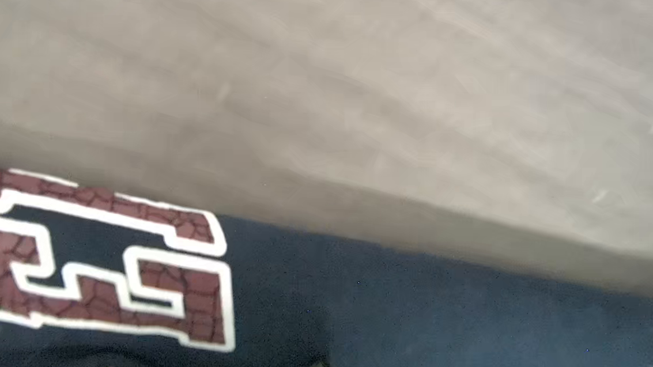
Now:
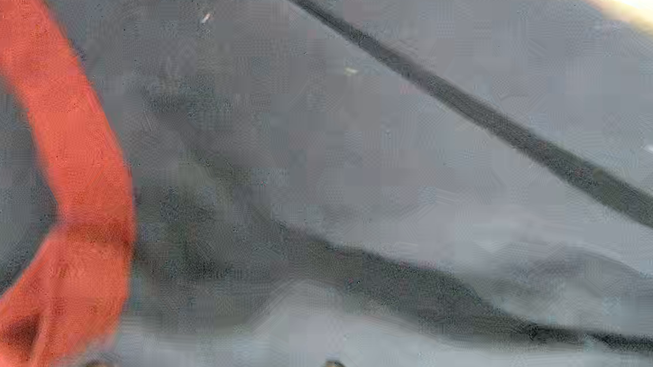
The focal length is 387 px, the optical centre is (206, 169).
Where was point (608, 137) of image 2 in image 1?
out of view
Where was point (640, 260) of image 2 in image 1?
out of view
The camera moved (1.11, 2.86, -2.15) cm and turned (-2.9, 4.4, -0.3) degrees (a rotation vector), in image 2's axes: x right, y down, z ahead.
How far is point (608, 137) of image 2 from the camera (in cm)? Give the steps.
Same point in image 1: out of view, so can't triangulate
Depth by eye ≈ 16.1 cm
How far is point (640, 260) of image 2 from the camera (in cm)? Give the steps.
Same point in image 1: out of view, so can't triangulate
Depth by eye ≈ 17.4 cm
